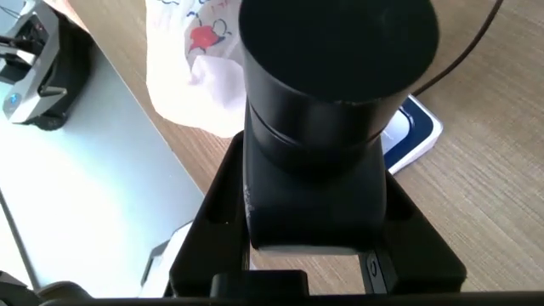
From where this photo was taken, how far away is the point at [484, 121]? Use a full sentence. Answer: Seen from the camera, the point at [484, 121] lies at a depth of 25.9 centimeters.
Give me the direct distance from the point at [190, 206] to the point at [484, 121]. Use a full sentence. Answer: The point at [190, 206] and the point at [484, 121] are 113.3 centimeters apart.
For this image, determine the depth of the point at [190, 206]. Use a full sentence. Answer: Along the camera's viewing axis, the point at [190, 206] is 121.3 centimeters out.
